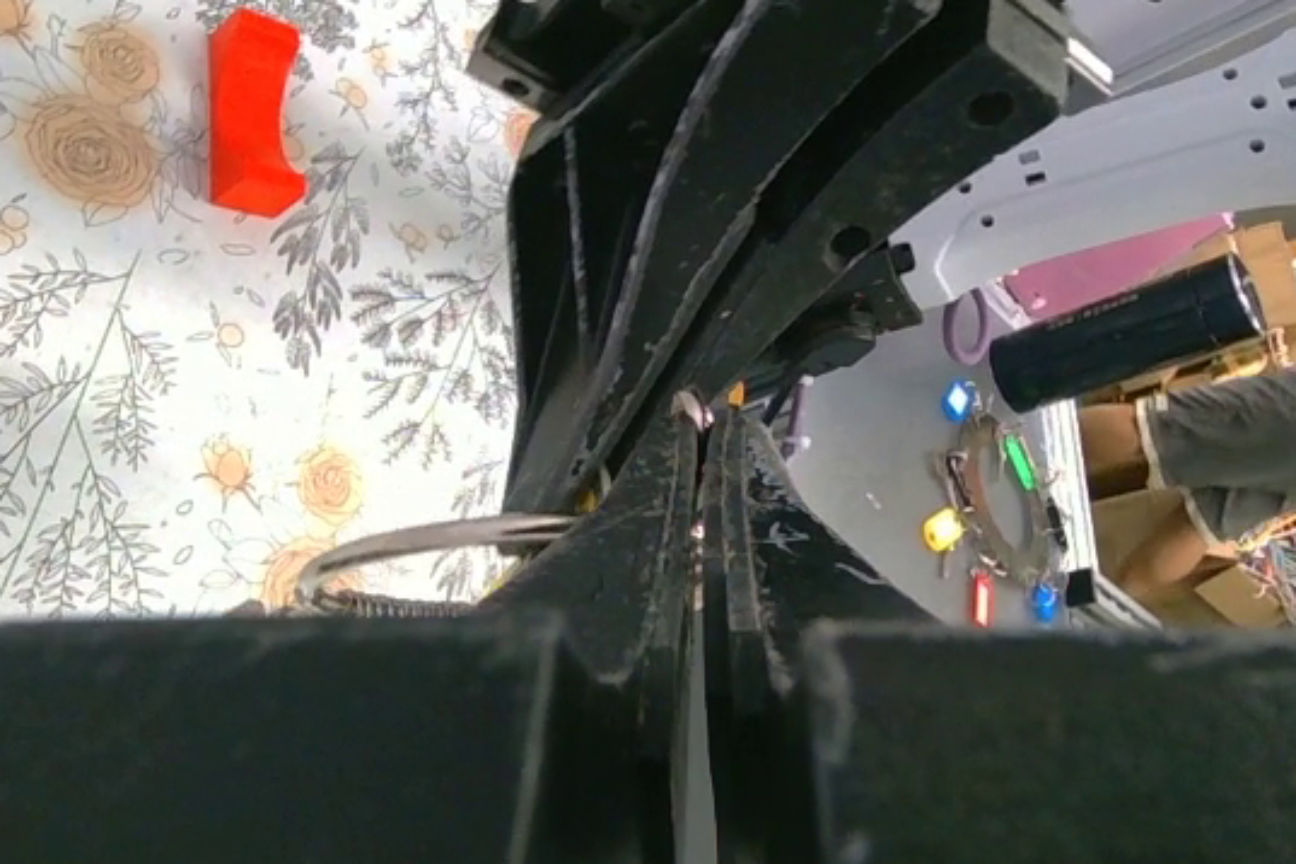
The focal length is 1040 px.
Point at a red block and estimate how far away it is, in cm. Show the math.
Pixel: (259, 184)
Edge pixels: (255, 13), (258, 213)
Apparent span = sqrt((258 - 255)^2 + (213 - 13)^2) = 200 px
Physical span ≈ 7.9 cm
Depth = focal length * physical span / apparent span = 1040 * 7.9 / 200 = 41.1 cm
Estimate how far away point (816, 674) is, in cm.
3.4
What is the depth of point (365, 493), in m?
0.392
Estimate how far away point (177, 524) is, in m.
0.335
